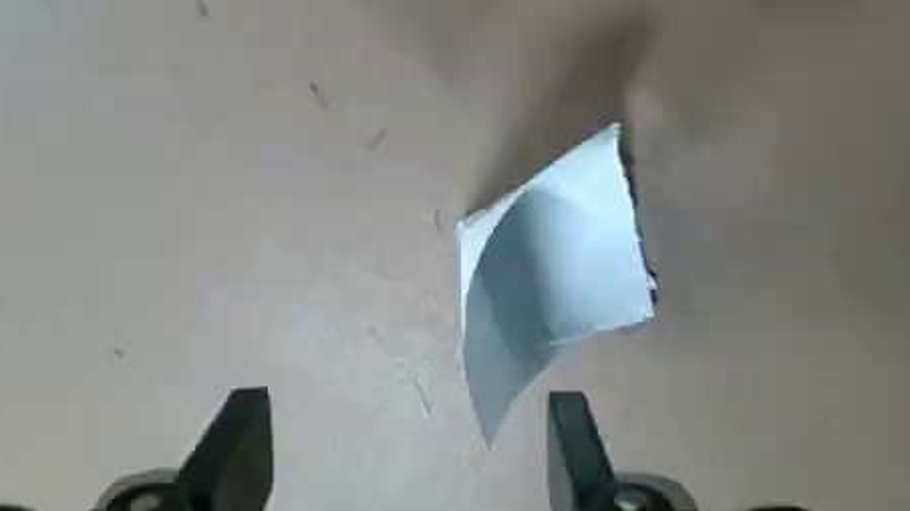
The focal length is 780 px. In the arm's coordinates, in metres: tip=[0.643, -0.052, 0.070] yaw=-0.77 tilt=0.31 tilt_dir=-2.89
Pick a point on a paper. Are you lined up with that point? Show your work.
Paper: at (558, 260)
Going straight down, the gripper lands at: (457, 278)
Error right in the image ≈ 0.025 m
Error up in the image ≈ 0.002 m
Image right, in the arm's axes = (cos(yaw), sin(yaw)) = (cos(-0.77), sin(-0.77)) = (0.718, -0.696)
Image up, in the arm's axes = (-sin(yaw), cos(yaw)) = (0.696, 0.718)
Move = error right · image right + error up · image up = 0.025 · (0.718, -0.696) + 0.002 · (0.696, 0.718) = (0.019, -0.016) m
Goal = tip + move = (0.643, -0.052) + (0.019, -0.016) = (0.662, -0.068) m
Distance to move = √(0.019² + (-0.016)²) = 0.025 m
Lined up (within 0.02 m)? 0.025 ≥ 0.02, so no
